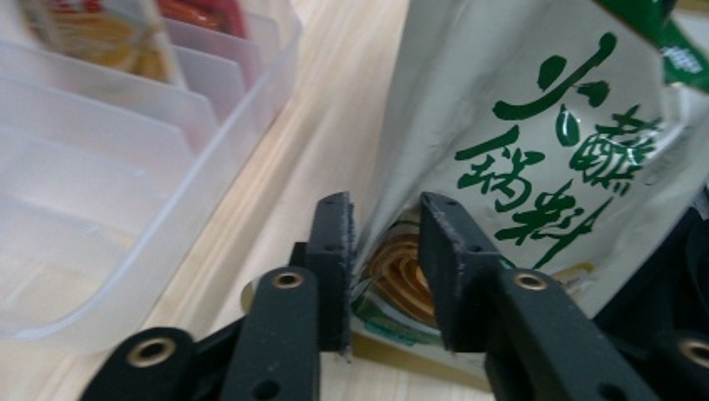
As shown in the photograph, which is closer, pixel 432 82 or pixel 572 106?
pixel 432 82

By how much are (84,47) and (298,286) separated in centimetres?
18.1

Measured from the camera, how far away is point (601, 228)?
117 mm

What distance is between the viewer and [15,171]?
188 millimetres

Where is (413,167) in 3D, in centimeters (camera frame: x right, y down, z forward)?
(1.5, -0.8, 9.3)

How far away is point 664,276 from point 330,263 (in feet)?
1.013

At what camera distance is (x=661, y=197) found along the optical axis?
0.118m

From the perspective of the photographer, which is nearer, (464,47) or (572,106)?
(464,47)

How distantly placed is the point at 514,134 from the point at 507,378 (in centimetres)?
5.8

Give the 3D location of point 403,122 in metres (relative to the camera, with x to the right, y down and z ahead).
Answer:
(0.012, -0.020, 0.091)

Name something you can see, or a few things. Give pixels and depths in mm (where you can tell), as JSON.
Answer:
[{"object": "red pouch", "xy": [201, 14]}, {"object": "pale pouch", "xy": [101, 32], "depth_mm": 165}, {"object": "clear divided tray", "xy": [101, 208]}]

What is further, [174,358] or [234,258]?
[234,258]

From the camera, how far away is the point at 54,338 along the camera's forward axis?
0.386ft

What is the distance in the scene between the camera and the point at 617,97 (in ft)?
0.343

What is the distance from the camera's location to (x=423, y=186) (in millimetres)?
101

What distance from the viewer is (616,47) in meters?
0.079

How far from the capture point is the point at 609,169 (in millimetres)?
112

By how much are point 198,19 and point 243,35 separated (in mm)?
27
